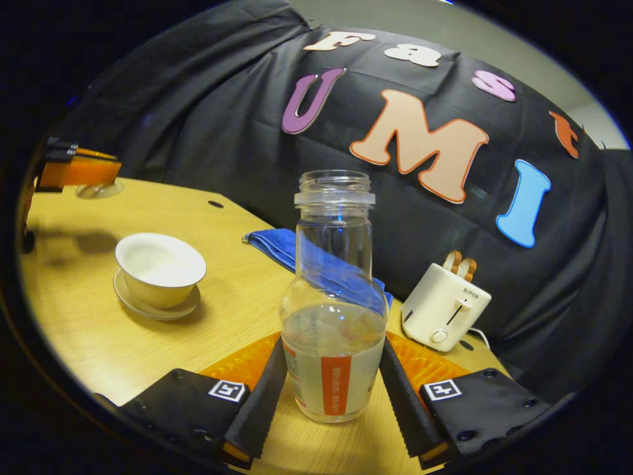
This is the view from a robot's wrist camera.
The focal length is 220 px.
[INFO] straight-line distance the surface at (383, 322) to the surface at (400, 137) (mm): 641
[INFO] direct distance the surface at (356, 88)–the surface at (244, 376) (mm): 861
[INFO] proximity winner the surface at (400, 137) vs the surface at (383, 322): surface at (383, 322)
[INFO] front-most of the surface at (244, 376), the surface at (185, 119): surface at (244, 376)
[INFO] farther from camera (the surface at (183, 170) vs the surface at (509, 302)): surface at (183, 170)
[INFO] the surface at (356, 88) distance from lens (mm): 570
